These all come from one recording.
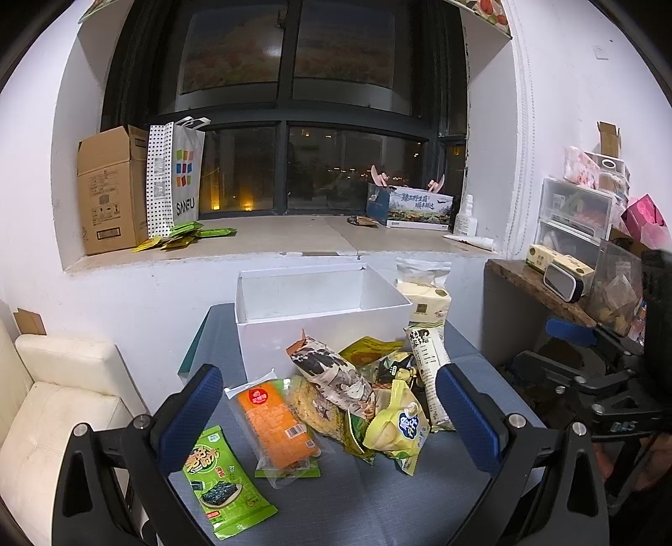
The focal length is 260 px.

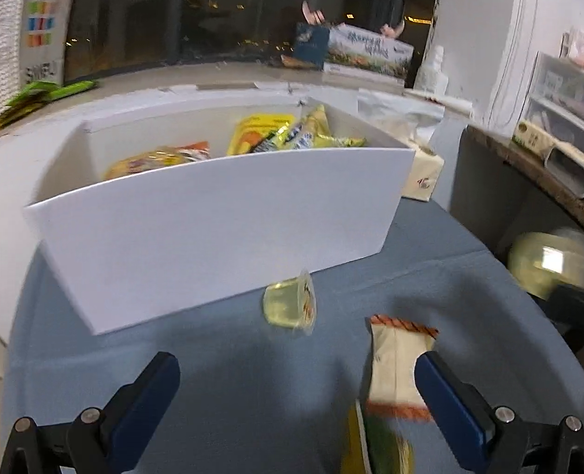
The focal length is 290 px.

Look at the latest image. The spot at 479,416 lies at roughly 0.06 m from the camera.
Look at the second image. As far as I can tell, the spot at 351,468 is 0.11 m from the camera.
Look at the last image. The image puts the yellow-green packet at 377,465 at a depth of 0.10 m.
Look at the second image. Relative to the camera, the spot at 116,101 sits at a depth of 0.31 m.
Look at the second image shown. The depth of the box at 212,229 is 0.18 m.
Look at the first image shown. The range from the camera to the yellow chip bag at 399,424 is 0.26 m.
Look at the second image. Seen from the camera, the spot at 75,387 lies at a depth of 0.14 m.
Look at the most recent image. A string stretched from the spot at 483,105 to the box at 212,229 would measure 0.77 m.
